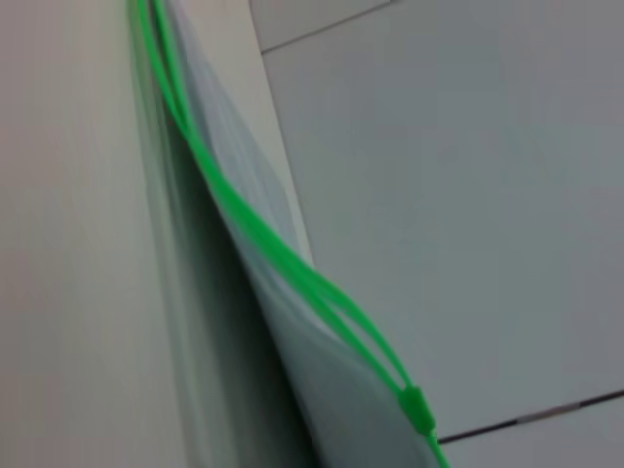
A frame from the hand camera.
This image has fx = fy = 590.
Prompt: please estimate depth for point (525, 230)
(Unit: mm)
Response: 442 millimetres

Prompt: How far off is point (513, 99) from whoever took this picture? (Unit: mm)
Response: 480 millimetres

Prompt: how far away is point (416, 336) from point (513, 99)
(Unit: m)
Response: 0.208 metres

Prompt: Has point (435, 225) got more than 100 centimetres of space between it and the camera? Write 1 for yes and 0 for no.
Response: 0

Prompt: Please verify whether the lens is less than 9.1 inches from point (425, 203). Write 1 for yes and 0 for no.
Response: 0

